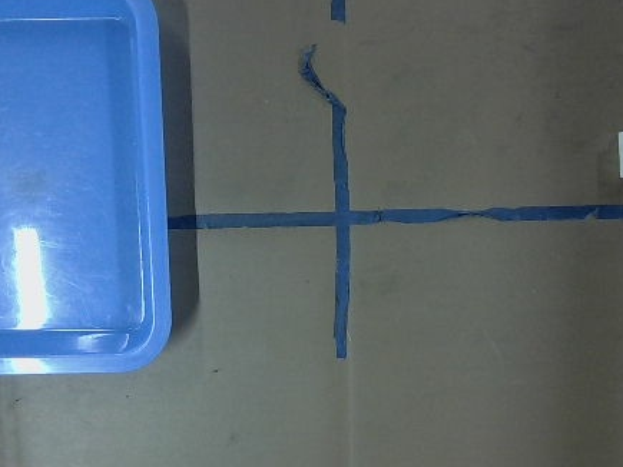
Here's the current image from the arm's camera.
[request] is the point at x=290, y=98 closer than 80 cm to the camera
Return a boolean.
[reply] True
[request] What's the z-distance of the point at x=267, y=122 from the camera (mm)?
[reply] 468 mm
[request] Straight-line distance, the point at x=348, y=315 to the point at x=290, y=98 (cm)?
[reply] 16.0 cm
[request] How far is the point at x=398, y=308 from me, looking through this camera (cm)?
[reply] 48.1 cm
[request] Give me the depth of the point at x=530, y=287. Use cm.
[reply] 48.0 cm
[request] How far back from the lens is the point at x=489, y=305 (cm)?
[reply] 48.1 cm
